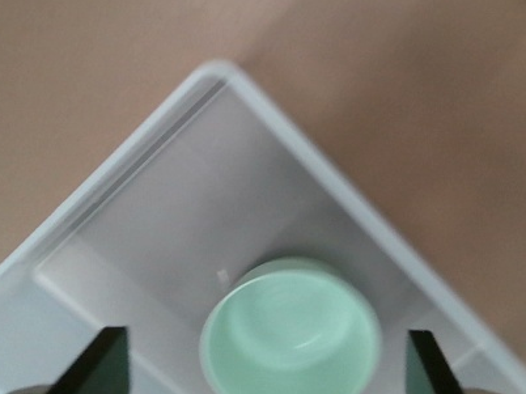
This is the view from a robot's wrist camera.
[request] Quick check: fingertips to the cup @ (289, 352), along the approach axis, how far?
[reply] 23 centimeters
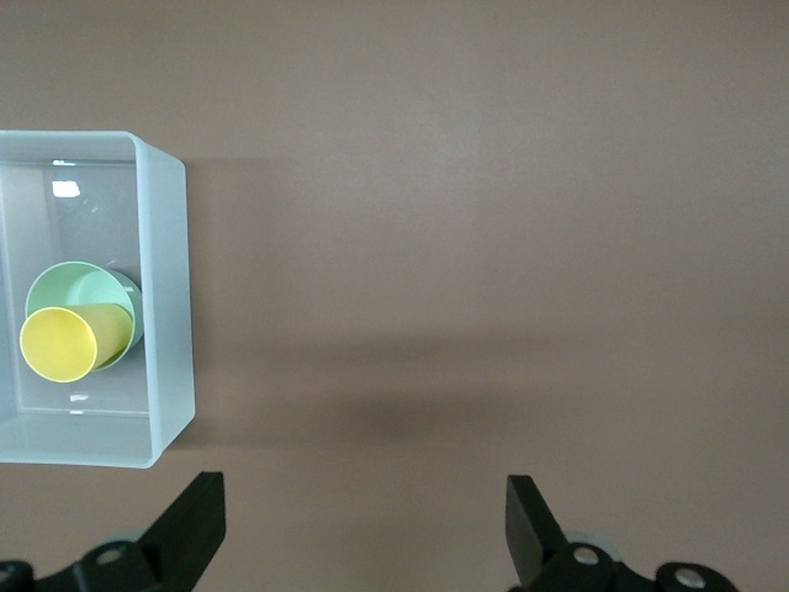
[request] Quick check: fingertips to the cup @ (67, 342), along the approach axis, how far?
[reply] 31 centimeters
